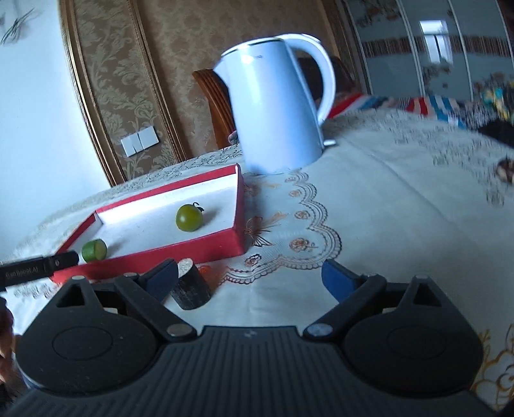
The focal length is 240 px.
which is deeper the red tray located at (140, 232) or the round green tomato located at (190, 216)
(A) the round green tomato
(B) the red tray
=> B
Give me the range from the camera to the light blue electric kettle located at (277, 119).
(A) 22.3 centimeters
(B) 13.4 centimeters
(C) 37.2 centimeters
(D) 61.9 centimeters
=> C
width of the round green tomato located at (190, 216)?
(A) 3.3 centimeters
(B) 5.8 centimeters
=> A
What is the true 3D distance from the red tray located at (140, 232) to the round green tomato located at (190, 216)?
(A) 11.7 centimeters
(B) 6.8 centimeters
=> A
